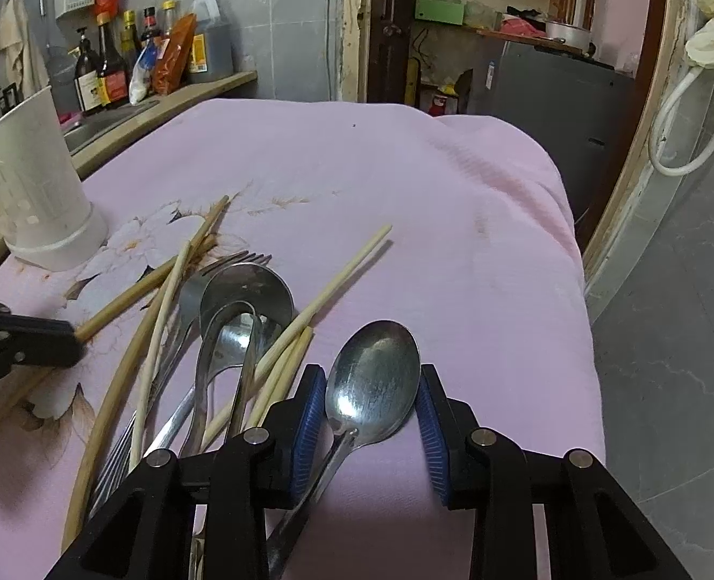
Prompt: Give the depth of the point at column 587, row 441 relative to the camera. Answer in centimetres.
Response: Maybe 10.1 centimetres.

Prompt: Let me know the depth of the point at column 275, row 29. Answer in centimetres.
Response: Close to 54.2 centimetres.

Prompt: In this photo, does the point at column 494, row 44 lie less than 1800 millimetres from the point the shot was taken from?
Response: Yes.

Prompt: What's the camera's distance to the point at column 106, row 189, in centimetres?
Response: Maybe 24.7 centimetres.

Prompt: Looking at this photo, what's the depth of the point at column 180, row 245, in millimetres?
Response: 184 millimetres, roughly.

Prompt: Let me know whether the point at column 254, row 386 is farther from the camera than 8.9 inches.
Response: No.

